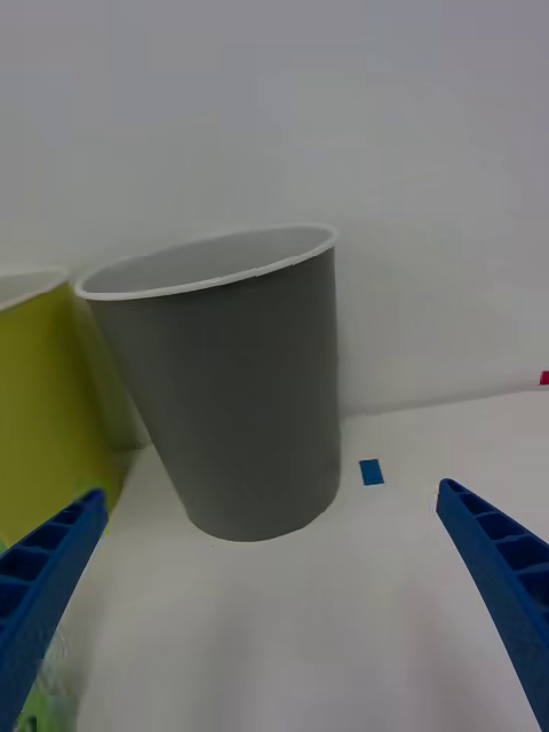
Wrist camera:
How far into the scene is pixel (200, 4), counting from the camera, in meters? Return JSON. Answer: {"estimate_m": 0.355}
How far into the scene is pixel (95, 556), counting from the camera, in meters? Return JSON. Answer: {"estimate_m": 0.404}
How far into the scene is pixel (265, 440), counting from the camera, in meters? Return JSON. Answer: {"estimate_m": 0.339}
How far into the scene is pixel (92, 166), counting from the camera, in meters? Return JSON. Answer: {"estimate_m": 0.403}
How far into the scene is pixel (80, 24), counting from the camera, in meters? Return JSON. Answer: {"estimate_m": 0.358}
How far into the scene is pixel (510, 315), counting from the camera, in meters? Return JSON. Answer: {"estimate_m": 0.485}
